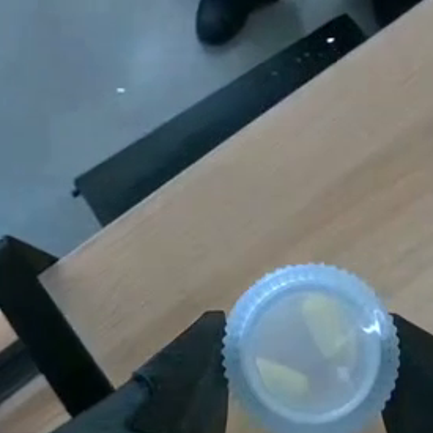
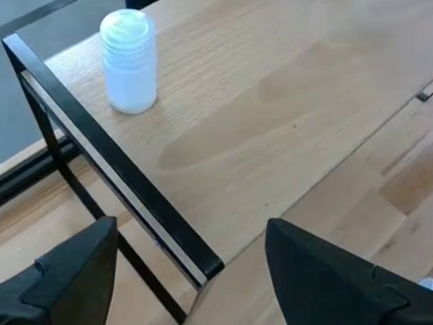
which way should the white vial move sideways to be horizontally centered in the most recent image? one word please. right
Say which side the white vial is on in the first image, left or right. right
